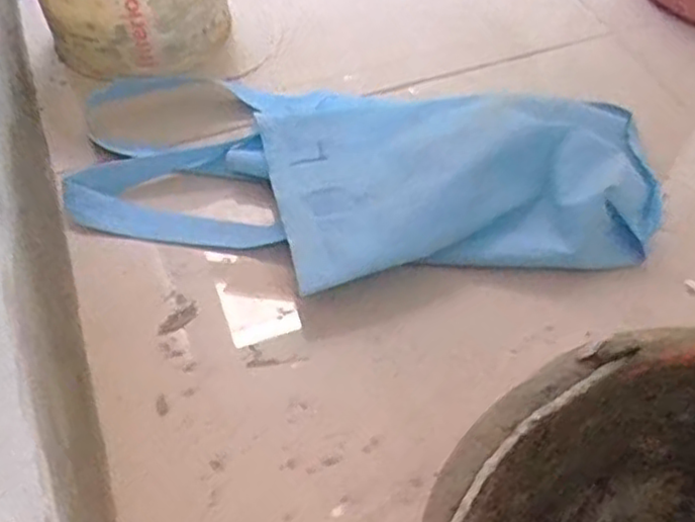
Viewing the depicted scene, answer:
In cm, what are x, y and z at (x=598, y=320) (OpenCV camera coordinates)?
(18.0, 4.2, 51.7)

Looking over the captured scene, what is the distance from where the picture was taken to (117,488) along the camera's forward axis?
1.476 feet

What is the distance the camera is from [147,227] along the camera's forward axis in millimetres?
571

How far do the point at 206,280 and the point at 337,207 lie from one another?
4.43 inches

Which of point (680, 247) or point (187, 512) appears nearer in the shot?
point (187, 512)

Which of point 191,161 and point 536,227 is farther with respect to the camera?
point 191,161

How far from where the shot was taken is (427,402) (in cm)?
49.3

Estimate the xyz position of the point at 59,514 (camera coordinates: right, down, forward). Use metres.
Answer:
(-0.128, 0.112, 0.321)

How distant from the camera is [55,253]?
1.677ft

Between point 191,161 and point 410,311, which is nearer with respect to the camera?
point 410,311

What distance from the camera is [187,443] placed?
46.8 centimetres

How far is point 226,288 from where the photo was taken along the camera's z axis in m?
0.54

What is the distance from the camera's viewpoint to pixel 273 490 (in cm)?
44.8

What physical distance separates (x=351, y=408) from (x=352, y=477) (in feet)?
0.16

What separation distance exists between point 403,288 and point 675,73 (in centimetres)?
37.7

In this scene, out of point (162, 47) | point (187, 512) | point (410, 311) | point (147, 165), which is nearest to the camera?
point (187, 512)

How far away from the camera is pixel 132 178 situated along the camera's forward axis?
585 millimetres

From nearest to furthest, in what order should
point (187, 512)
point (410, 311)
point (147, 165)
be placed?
point (187, 512), point (410, 311), point (147, 165)

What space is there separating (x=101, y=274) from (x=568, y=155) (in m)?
0.36

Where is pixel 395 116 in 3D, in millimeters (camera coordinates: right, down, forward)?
(40, -119, 596)

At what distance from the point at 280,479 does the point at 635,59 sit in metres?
0.53

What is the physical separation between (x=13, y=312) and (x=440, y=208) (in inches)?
11.70

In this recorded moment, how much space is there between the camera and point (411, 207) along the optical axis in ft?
1.74
